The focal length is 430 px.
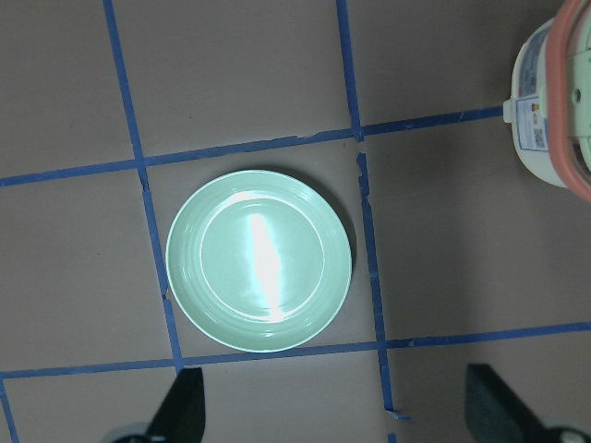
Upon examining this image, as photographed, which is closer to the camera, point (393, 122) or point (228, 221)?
point (393, 122)

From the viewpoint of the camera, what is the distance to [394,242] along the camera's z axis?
469 millimetres

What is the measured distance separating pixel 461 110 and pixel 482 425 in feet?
1.210

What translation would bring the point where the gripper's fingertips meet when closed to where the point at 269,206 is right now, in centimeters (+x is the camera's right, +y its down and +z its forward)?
(-4.5, -7.4, 31.2)

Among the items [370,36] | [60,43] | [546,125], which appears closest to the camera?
[546,125]

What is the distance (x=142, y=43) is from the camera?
457 millimetres

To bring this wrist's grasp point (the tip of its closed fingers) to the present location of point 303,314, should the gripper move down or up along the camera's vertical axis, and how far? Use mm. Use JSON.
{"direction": "down", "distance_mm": 48}

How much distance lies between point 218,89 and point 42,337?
0.377 meters

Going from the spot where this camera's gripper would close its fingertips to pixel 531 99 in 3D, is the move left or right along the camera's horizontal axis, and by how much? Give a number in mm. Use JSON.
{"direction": "right", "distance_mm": 183}

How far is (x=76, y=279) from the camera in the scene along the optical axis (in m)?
0.513

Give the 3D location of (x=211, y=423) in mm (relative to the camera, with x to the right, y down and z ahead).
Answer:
(-109, 252, 530)

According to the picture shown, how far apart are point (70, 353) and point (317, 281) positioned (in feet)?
1.063

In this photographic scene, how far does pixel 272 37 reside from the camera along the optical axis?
1.454 feet

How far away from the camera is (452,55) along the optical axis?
0.430 metres

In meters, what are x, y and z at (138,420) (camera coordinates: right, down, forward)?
(-0.203, 0.253, 0.540)

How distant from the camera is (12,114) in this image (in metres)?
0.484

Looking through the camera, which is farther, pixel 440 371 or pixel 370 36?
pixel 440 371

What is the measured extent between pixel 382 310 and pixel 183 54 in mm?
355

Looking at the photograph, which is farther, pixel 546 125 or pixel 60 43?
pixel 60 43

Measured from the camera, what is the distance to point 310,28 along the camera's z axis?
43.8 centimetres

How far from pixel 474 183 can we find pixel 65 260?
476 mm

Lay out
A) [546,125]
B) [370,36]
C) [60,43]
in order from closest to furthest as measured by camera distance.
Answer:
[546,125] → [370,36] → [60,43]

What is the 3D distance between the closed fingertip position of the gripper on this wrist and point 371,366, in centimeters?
36.2

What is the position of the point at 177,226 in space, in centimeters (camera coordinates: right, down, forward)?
(-13.6, 0.7, 47.6)

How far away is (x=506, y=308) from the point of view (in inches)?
18.52

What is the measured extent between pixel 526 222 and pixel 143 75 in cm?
44.0

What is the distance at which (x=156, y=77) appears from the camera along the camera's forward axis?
1.515ft
